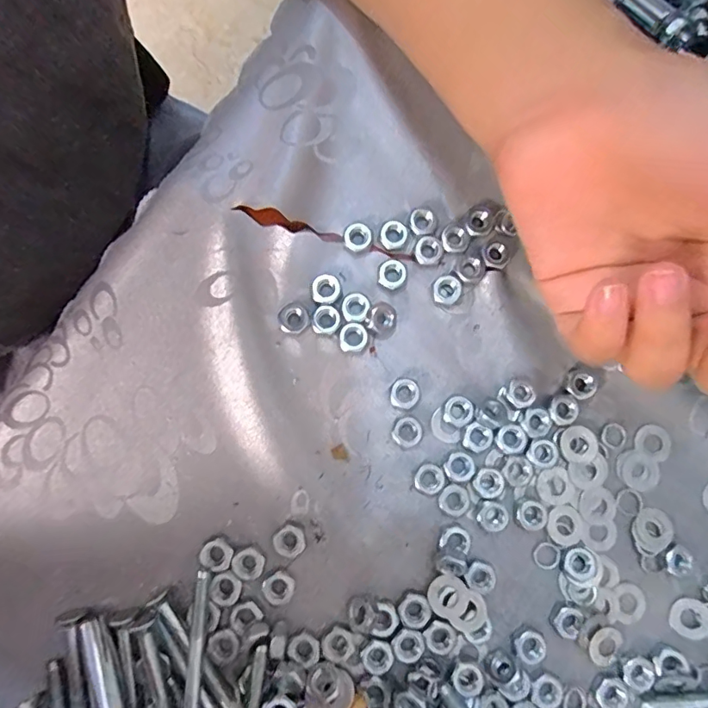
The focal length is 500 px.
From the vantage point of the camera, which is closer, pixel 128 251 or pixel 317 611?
pixel 317 611

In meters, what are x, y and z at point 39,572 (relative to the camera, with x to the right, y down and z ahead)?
(-0.132, 0.091, 0.207)

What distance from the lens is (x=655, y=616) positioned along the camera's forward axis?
8.39 inches

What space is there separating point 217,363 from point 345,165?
0.109m

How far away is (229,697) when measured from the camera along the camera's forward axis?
0.200 metres

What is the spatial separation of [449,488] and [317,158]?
0.528ft

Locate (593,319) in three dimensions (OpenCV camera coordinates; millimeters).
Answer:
(73, -10, 151)

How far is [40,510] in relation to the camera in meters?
0.210

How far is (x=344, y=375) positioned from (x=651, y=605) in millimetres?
166

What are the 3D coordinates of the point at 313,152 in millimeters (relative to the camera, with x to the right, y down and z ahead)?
(-19, -93, 229)

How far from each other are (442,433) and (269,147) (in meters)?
0.153

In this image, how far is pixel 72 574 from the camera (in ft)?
0.680

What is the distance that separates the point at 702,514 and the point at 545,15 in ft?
0.694

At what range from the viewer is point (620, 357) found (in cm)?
16.3

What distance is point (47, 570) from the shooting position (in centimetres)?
20.7

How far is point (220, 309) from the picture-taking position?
22.2cm

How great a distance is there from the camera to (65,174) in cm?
31.0

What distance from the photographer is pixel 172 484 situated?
0.214 metres

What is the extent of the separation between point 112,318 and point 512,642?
0.732 ft

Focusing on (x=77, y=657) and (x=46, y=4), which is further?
(x=46, y=4)
